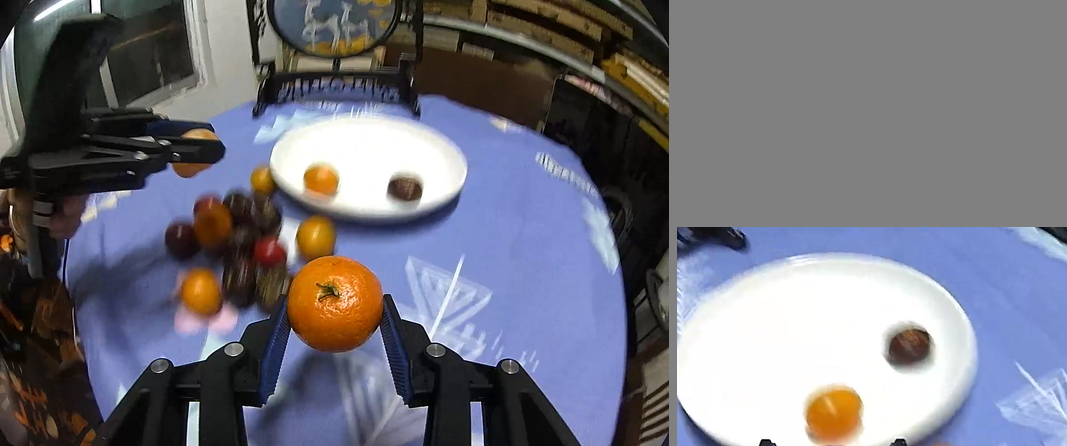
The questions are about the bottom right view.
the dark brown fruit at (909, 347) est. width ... 1.4 in
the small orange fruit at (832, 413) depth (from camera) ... 9.4 in
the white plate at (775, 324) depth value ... 14.3 in
